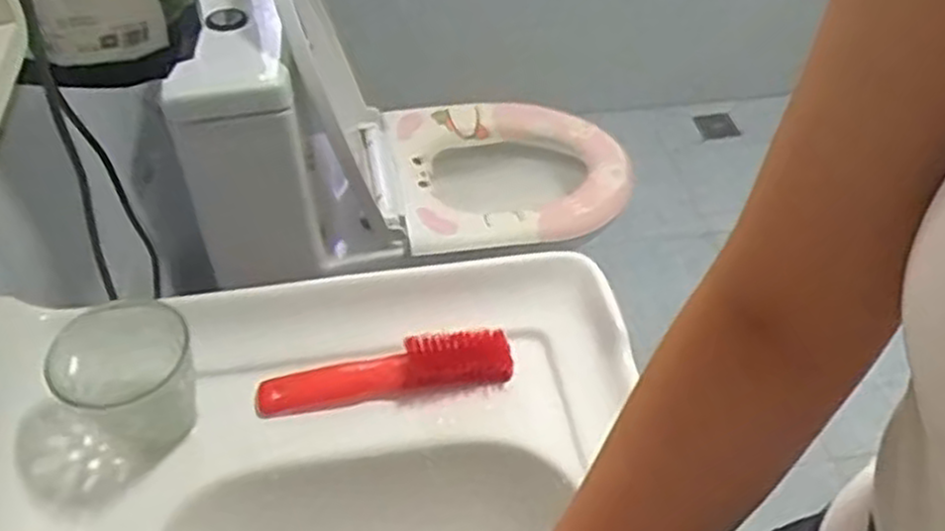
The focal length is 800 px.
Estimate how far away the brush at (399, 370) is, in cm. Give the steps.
Edges: (256, 392), (512, 352)
True span across the view ≈ 19.6 cm
Apparent span = sqrt((512 - 256)^2 + (392 - 352)^2) = 259 px
Depth = focal length * true span / apparent span = 800 * 19.6 / 259 = 60.5 cm
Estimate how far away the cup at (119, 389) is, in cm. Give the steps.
Edges: (146, 299), (146, 459)
True span across the view ≈ 11.3 cm
Apparent span = 459 - 299 = 160 px
Depth = focal length * true span / apparent span = 800 * 11.3 / 160 = 56.5 cm
